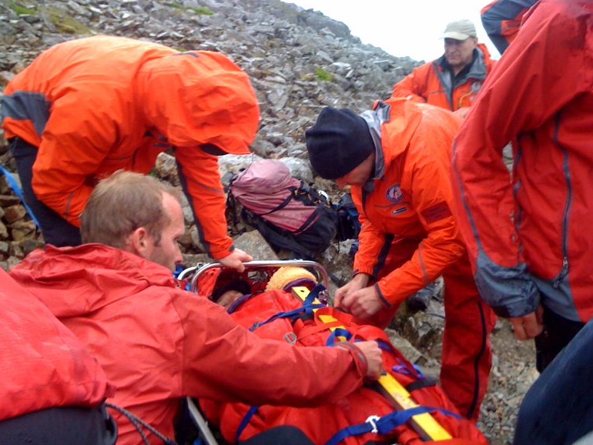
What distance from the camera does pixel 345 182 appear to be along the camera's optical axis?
2.94 metres

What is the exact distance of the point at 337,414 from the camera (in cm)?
215

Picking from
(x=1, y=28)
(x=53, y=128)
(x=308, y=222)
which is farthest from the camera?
(x=1, y=28)

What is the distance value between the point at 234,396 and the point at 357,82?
1364cm

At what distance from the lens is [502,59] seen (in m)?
1.76

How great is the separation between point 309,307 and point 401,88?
13.1 feet

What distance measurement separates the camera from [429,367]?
4.26m

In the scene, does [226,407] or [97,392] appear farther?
[226,407]

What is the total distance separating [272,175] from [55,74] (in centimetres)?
305

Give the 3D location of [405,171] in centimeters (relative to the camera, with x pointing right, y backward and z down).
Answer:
(64, -272, -30)

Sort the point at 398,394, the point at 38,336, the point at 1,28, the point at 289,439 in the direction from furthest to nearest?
the point at 1,28, the point at 398,394, the point at 289,439, the point at 38,336

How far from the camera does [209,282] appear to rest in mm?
3422

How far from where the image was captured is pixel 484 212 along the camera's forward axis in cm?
191

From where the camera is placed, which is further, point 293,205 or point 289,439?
point 293,205

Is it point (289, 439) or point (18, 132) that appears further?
point (18, 132)

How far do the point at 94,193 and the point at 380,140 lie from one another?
1.60 m

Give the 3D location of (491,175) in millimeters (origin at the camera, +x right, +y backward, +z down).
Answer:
(813, -1932, -197)

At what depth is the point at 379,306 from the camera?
9.85ft

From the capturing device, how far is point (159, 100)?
265cm

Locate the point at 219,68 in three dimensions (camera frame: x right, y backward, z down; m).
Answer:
(-0.47, -2.83, -0.94)

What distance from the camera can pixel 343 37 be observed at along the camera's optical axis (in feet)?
84.4

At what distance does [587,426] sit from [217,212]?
2866 millimetres

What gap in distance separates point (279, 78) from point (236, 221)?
7.78 metres
